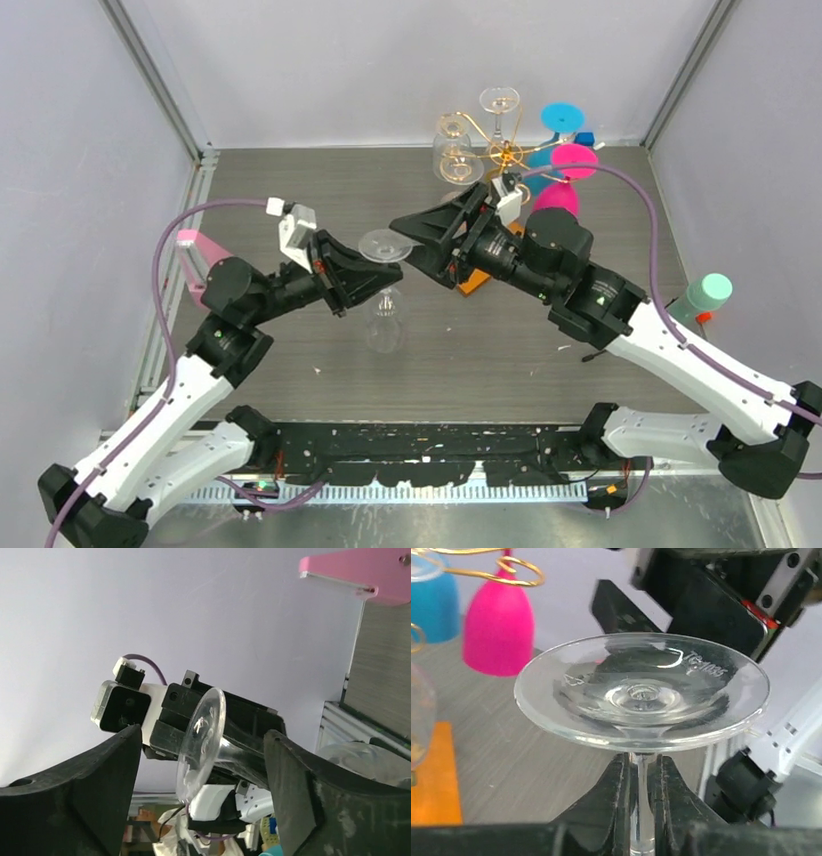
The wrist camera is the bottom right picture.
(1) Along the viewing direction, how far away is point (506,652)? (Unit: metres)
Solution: 0.450 m
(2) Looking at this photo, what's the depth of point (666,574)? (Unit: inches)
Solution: 8.8 in
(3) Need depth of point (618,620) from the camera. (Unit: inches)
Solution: 7.9 in
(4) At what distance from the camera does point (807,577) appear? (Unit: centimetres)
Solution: 16.6 cm
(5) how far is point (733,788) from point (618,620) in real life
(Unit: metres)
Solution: 0.406 m
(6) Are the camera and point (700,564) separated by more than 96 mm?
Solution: yes
